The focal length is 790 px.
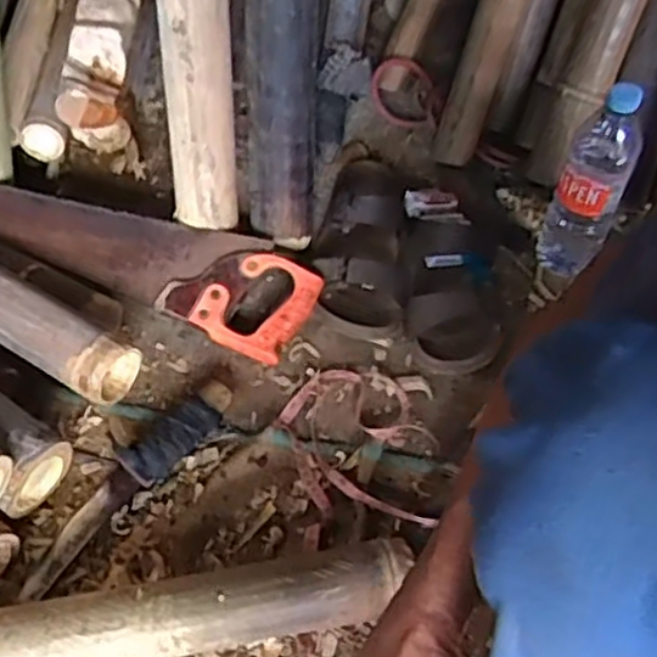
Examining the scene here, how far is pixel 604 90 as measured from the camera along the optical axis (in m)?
0.948

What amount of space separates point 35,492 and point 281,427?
0.242 meters

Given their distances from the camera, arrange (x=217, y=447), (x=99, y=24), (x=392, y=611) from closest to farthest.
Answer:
(x=392, y=611)
(x=217, y=447)
(x=99, y=24)

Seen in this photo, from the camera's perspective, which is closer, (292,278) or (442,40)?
(292,278)

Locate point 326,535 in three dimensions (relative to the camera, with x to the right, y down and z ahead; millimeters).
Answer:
(-2, 192, 724)

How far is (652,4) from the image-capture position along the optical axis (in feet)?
3.014

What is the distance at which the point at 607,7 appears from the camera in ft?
3.059

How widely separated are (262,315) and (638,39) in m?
0.527

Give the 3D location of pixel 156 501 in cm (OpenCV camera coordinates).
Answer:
(-16.3, 16.4, 73.9)

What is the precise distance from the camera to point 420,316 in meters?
0.863

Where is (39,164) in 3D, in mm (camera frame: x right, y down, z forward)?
(-354, -200, 973)

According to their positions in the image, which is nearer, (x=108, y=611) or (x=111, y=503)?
(x=108, y=611)

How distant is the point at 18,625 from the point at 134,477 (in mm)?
177

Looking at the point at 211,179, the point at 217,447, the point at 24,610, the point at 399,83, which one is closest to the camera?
the point at 24,610

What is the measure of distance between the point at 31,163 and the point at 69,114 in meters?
0.096

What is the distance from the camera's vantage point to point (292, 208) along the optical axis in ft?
2.849

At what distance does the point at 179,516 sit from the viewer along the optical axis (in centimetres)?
73.0

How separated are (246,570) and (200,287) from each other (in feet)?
1.052

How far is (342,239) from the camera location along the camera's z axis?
93.9 centimetres

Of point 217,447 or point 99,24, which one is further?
point 99,24

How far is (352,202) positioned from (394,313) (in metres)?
0.129

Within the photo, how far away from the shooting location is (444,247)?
89.8 centimetres

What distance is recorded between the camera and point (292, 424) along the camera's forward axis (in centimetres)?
80.1
